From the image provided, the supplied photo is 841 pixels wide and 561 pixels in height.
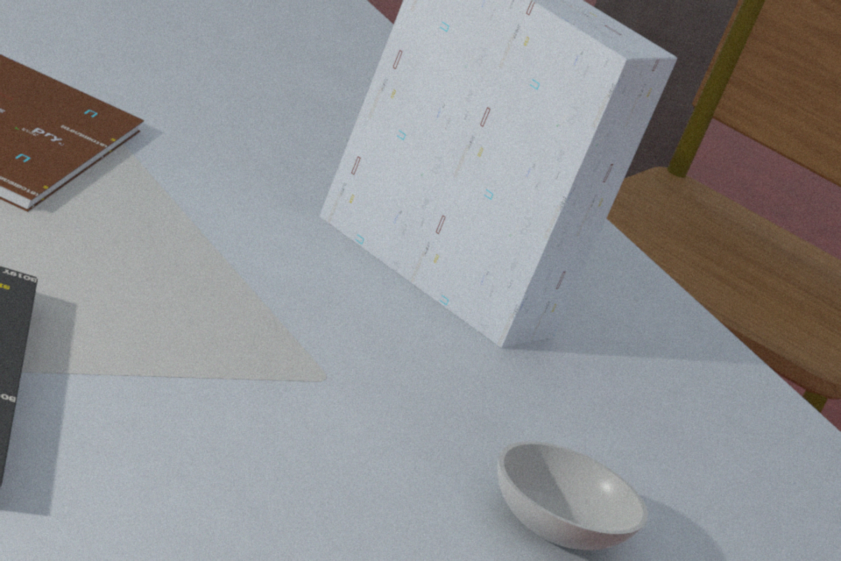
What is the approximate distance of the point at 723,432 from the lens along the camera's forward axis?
4.936 feet

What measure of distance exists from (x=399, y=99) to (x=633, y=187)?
1558mm

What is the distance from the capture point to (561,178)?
57.11 inches

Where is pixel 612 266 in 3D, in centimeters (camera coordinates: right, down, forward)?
(14.2, -1.0, 169.9)

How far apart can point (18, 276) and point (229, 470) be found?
0.579 feet

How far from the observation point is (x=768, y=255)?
3009mm

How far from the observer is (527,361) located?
4.889 ft

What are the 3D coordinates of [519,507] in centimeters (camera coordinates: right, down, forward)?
(5.4, 12.5, 126.4)

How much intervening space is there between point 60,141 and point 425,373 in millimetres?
293

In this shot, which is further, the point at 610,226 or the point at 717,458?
the point at 610,226

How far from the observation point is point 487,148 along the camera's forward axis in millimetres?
1484

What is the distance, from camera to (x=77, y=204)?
144.8 centimetres

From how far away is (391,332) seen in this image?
1452 millimetres

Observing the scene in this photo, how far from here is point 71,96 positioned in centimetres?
157.9

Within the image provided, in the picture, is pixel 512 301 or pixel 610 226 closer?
pixel 512 301

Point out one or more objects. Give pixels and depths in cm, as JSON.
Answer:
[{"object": "bowl", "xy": [568, 496], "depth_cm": 132.5}]

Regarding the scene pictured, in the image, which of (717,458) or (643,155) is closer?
(717,458)

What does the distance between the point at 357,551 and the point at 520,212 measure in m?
0.347
